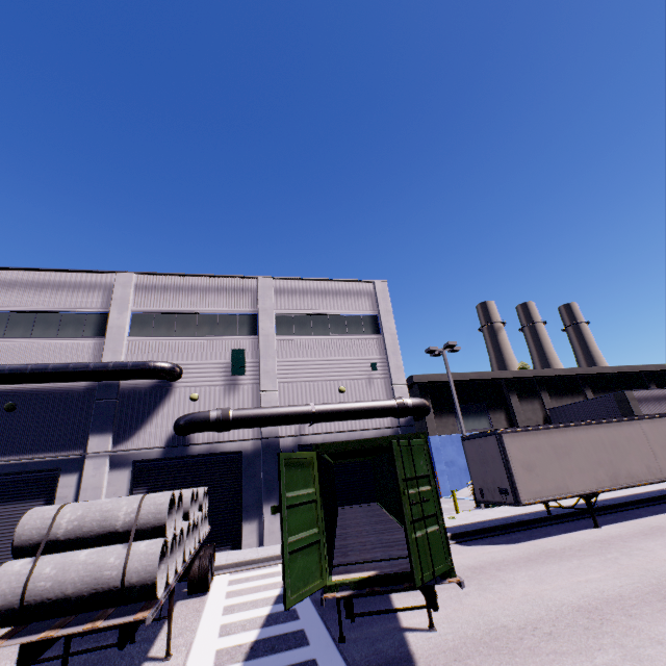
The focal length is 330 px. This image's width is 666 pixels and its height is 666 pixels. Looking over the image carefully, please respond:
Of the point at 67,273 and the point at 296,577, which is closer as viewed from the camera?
the point at 296,577

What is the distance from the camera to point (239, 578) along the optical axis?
475 inches

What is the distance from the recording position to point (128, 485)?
15.6 meters

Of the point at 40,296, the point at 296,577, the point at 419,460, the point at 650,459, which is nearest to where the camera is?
the point at 296,577

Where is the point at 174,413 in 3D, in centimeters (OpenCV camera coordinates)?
(-824, 419, 1728)

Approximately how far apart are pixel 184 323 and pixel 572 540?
67.0 ft

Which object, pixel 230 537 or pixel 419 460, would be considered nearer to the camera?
pixel 419 460

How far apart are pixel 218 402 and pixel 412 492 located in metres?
14.9

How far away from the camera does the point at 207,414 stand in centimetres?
1627

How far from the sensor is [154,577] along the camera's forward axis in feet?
17.5

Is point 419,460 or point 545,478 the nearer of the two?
point 419,460

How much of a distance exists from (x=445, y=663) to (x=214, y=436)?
558 inches

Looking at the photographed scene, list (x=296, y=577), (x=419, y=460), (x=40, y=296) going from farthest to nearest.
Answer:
(x=40, y=296)
(x=419, y=460)
(x=296, y=577)

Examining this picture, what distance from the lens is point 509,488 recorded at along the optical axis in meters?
13.0

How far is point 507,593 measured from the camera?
26.6ft

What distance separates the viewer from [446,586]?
9.00m

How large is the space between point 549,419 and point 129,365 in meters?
37.6

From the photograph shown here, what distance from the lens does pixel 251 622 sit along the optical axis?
8141mm

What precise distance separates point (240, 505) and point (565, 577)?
13203 mm

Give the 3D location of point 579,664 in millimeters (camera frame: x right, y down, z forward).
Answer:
(3848, 5183, 5207)

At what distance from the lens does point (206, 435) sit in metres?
17.2

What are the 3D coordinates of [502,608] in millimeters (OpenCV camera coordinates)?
(3745, 6096, 7375)

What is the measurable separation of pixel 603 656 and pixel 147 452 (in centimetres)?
1735
